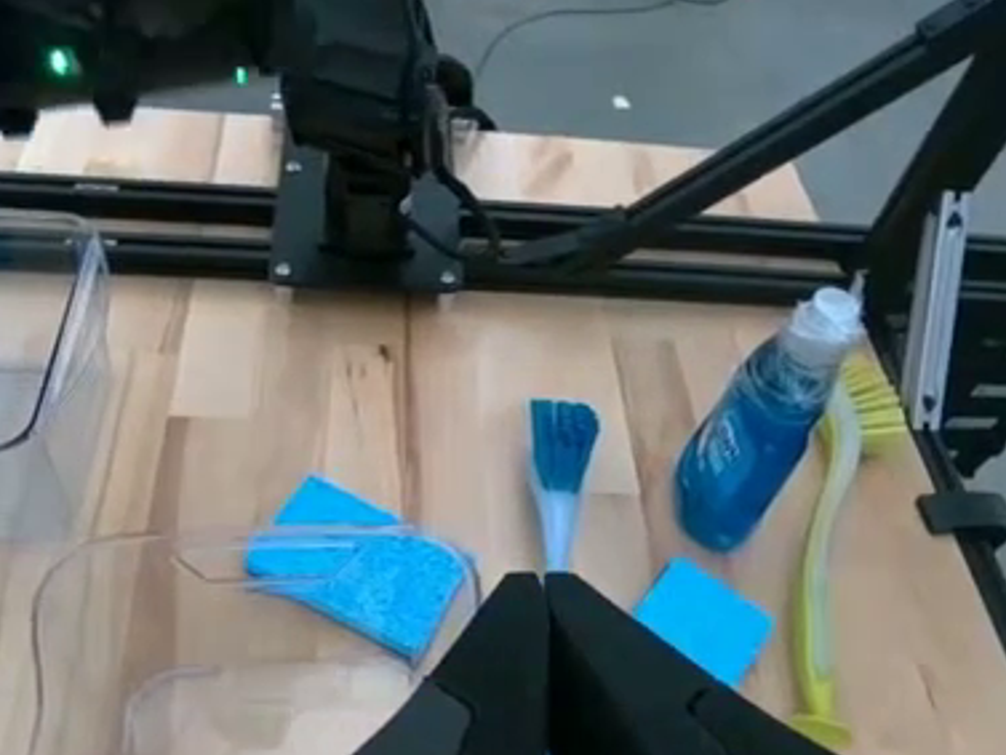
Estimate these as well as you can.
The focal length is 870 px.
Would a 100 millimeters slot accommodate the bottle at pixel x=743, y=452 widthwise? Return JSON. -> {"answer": true}
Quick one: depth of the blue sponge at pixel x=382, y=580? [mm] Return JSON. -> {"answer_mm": 444}
